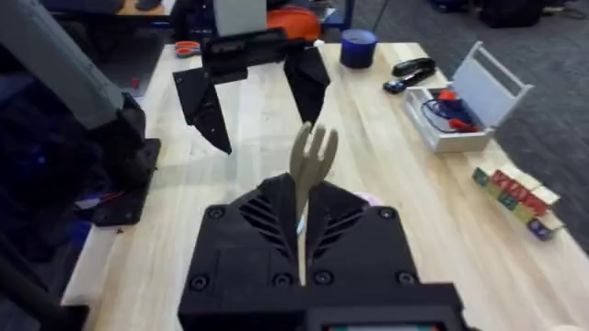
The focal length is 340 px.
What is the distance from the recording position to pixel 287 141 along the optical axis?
68.5 centimetres

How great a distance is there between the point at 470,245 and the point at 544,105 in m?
2.426

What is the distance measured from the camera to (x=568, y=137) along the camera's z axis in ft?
6.941

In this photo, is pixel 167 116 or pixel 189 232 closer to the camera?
pixel 189 232

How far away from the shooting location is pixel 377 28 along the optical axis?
10.482ft

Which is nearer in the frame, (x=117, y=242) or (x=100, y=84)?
(x=100, y=84)

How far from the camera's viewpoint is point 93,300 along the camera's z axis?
1.445 feet

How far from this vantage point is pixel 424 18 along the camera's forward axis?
11.234ft

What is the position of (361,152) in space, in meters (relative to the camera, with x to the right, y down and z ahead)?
(0.125, -0.017, 0.671)

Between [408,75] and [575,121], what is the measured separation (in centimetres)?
210.3

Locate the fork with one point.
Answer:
(312,175)

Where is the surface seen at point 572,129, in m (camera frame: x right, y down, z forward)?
(1.781, -0.206, 2.183)

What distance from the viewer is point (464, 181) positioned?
622mm

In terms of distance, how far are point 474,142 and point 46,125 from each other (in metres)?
1.450

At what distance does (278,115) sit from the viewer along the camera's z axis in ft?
2.447

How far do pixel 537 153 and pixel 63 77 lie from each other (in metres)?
2.330

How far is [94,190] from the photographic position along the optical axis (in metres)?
0.558

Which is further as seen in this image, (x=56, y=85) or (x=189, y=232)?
(x=189, y=232)
